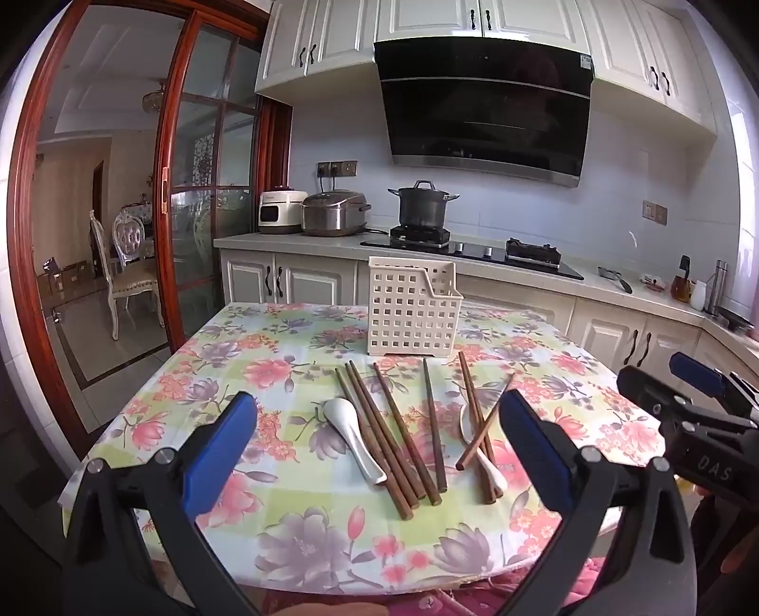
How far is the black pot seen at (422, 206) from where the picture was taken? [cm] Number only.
107.2

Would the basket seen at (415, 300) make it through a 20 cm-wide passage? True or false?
True

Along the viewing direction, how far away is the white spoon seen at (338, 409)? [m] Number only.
0.318

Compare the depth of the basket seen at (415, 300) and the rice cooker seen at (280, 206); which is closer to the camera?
basket

